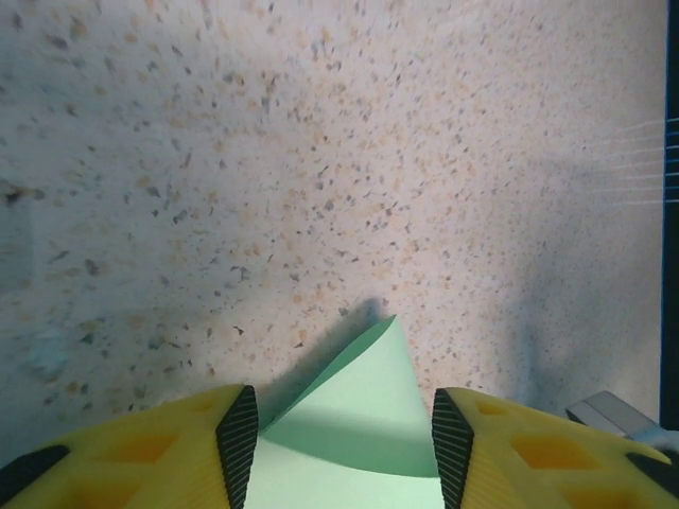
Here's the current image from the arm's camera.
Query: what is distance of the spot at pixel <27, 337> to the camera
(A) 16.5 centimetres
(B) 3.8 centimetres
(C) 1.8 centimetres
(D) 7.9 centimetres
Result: D
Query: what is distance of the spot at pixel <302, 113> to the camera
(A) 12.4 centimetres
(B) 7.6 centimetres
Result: A
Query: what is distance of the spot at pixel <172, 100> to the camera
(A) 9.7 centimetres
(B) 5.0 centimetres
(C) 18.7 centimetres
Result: A
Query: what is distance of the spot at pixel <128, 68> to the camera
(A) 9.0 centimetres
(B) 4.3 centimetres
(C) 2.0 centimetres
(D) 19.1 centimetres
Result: A
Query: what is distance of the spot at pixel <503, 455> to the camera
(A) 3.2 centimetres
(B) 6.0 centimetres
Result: B
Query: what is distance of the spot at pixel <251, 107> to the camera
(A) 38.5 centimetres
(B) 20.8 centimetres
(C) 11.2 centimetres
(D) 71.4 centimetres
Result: C
